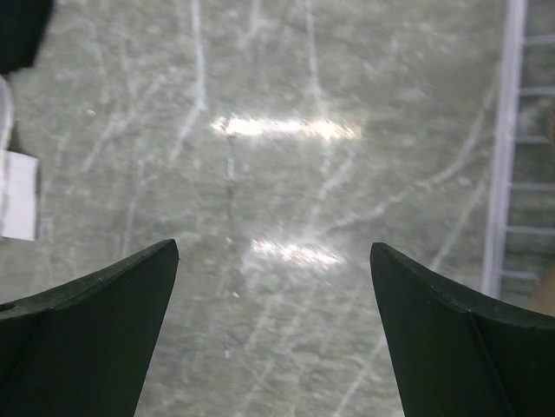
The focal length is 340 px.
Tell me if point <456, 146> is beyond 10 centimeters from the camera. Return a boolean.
true

